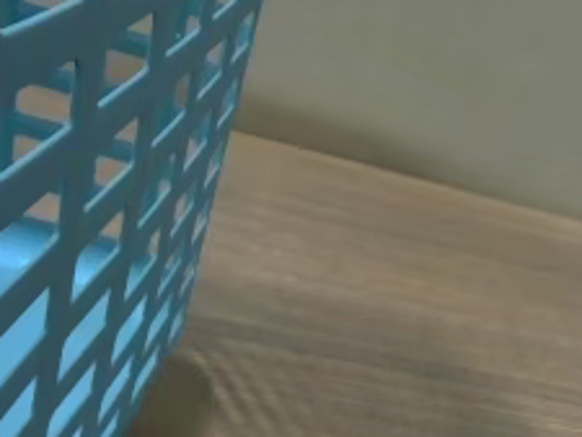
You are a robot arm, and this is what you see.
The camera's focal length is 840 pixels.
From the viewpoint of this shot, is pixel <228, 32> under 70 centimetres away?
yes
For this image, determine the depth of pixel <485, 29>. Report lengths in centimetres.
57.0 centimetres
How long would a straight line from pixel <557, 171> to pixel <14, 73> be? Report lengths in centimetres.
51.1 centimetres
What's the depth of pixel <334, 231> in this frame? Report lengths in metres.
0.517 metres
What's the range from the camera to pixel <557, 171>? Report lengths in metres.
0.600 metres
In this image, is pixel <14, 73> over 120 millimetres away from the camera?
yes
